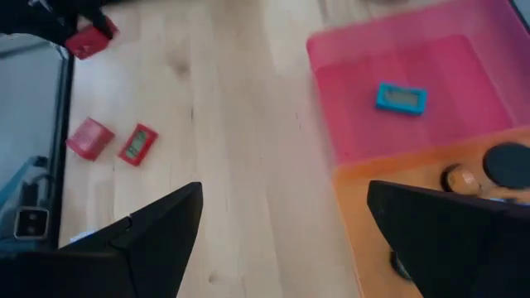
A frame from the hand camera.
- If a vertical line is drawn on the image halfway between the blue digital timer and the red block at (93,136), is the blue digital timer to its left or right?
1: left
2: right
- 2
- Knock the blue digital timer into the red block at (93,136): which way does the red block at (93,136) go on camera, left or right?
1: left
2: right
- 1
